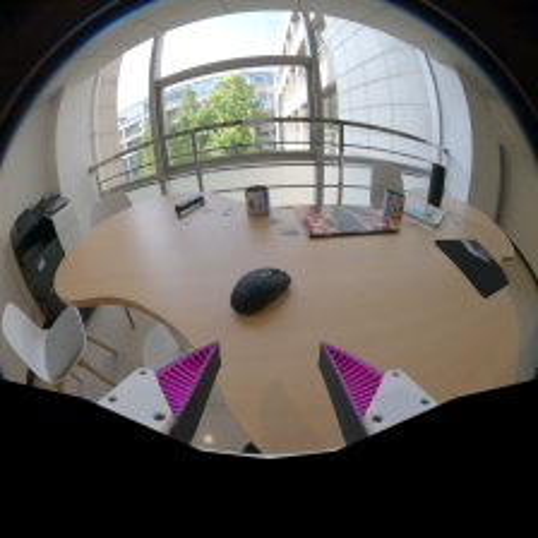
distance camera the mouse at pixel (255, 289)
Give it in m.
0.317
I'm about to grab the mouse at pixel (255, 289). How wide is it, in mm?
56
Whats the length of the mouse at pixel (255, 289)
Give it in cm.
9.3
